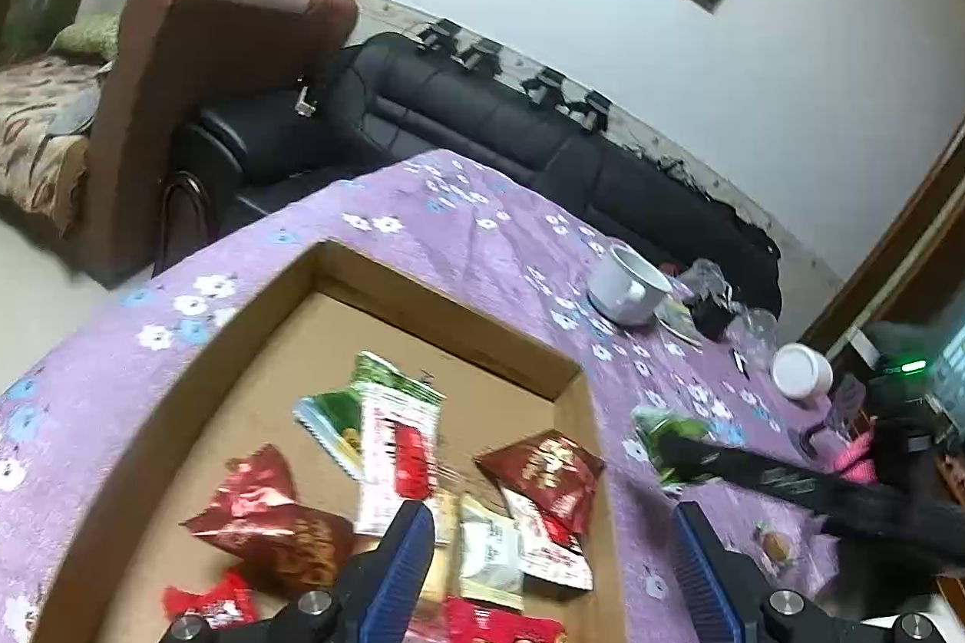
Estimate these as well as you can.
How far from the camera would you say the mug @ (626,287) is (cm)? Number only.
48.7
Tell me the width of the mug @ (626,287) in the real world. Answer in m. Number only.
0.080
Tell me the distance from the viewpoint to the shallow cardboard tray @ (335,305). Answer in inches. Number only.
11.2
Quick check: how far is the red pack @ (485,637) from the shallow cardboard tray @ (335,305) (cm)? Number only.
22.4
